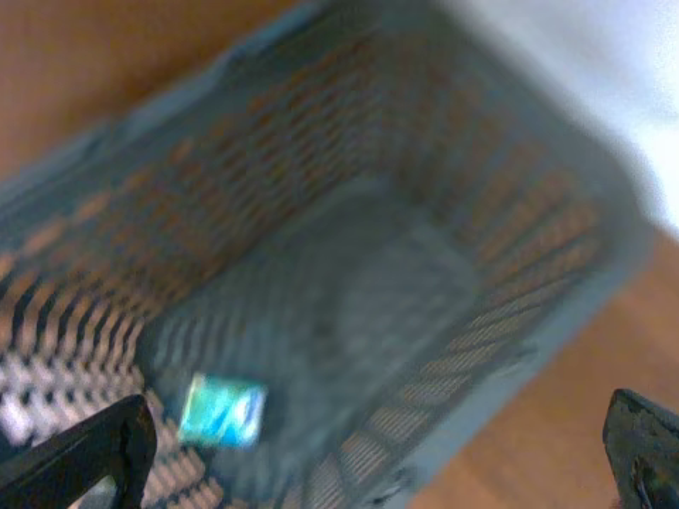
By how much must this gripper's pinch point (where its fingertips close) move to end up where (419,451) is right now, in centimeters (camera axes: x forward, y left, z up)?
(16.2, -3.7, -7.8)

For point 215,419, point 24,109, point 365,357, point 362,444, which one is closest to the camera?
point 362,444

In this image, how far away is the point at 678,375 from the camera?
0.527 m

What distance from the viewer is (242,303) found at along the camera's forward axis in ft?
1.739

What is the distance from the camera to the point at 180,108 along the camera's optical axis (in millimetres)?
340

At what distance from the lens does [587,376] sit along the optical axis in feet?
1.730

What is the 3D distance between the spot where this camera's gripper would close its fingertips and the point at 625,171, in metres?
0.292

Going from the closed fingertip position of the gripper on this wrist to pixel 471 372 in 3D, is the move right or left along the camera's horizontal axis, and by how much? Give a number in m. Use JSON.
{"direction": "right", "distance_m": 0.079}

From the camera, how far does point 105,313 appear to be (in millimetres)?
442

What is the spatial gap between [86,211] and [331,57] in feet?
0.744

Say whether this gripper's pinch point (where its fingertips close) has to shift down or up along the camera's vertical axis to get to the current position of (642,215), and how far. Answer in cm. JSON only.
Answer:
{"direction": "up", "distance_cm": 6.0}

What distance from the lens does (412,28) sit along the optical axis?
1.253ft

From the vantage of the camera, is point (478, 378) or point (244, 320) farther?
point (244, 320)

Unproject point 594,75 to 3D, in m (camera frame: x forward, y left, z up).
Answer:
(0.538, -0.316, 0.222)

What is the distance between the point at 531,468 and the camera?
49.3 centimetres

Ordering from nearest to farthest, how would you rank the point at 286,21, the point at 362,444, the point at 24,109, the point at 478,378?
the point at 478,378 < the point at 286,21 < the point at 362,444 < the point at 24,109

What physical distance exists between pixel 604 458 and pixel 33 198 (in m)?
0.600

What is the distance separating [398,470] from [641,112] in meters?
0.514

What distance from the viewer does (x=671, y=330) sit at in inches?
21.52

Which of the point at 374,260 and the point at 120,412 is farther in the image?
the point at 374,260

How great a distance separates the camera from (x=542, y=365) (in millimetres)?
265

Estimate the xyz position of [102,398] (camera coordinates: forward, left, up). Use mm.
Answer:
(416, 204, -124)

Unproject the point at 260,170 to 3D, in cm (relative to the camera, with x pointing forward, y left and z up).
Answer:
(44.2, 7.3, 7.9)

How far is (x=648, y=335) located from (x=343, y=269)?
0.396m

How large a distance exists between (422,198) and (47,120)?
1.647ft

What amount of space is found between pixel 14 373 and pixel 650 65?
658 millimetres

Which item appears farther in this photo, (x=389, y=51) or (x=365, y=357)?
(x=365, y=357)
